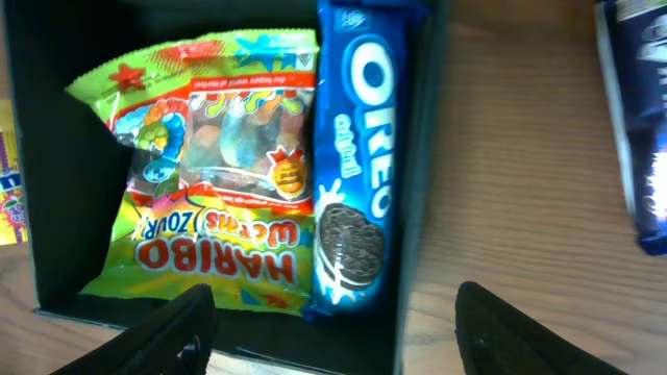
<question>Could you work out the distance between pixel x=403, y=104 and pixel x=92, y=114?
a. 26.2 centimetres
b. 17.9 centimetres</question>
<answer>b</answer>
<question>What is the distance between the camera and pixel x=92, y=114?
a. 19.7 centimetres
b. 40.3 centimetres</question>
<answer>a</answer>
<question>I need the actual distance from pixel x=291, y=352 to pixel x=652, y=252, not the on-screen one.
a. 12.1 centimetres
b. 19.4 centimetres</question>
<answer>b</answer>
<question>need distance pixel x=149, y=152 to pixel x=186, y=334
a. 16.4 centimetres
b. 33.4 centimetres
c. 8.0 centimetres
d. 68.2 centimetres</question>
<answer>a</answer>
<question>Give me the depth of pixel x=186, y=334.
a. 8.0 centimetres
b. 3.8 centimetres</question>
<answer>a</answer>
